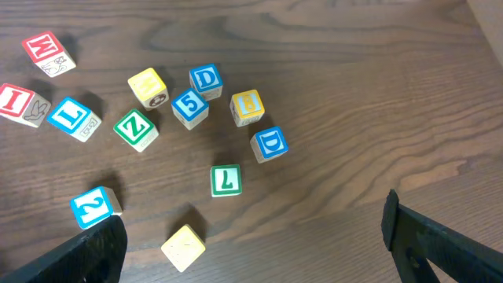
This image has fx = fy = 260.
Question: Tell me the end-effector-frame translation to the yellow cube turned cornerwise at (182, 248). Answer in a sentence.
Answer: Measured from the fingertips in the gripper's own frame, the yellow cube turned cornerwise at (182, 248) lies 63 millimeters to the left, 120 millimeters down and 103 millimeters forward.

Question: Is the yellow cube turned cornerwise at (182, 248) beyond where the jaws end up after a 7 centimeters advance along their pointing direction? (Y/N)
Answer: Y.

